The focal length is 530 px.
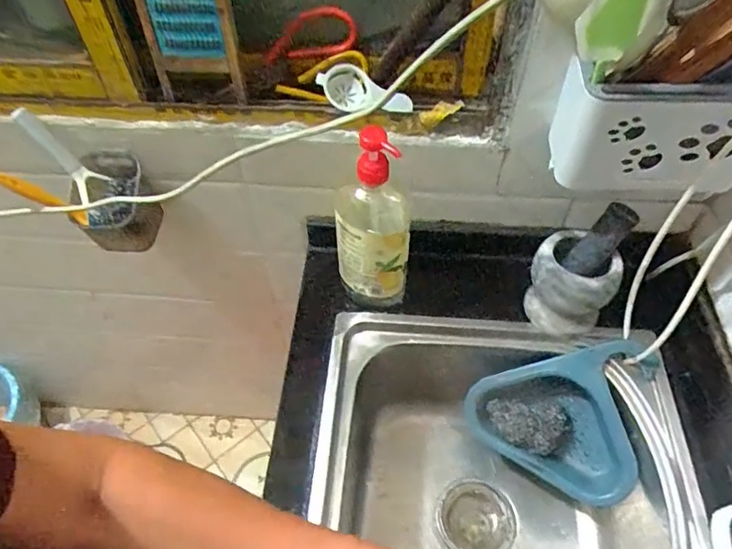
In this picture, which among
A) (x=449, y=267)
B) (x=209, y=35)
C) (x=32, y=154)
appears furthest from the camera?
(x=449, y=267)

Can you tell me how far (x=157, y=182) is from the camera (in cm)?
69.8

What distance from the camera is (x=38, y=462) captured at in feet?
1.025

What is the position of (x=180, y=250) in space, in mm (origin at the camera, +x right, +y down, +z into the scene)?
(-305, -40, 872)

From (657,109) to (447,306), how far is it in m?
0.435

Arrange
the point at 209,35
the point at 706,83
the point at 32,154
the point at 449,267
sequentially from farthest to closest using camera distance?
the point at 449,267 > the point at 32,154 > the point at 209,35 > the point at 706,83

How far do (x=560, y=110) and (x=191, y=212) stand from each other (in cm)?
53.4

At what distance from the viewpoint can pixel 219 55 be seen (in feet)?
2.074

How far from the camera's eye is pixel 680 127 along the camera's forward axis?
509 millimetres

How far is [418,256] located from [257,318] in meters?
0.379

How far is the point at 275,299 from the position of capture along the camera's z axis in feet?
3.255

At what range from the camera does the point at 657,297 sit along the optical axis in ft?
2.214

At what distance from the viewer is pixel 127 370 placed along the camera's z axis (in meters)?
1.160

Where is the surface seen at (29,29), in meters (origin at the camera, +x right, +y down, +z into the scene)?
(-0.363, -0.264, 0.571)

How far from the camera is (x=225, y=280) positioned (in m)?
0.937

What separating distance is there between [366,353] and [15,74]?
0.537m

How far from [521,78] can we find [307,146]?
27.1cm

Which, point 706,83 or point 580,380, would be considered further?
point 580,380

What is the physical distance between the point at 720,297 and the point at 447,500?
46.0 centimetres

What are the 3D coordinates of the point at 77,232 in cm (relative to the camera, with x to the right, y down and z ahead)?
(-45.1, -6.6, 82.8)

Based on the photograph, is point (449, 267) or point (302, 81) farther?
point (449, 267)

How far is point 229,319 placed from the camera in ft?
3.372
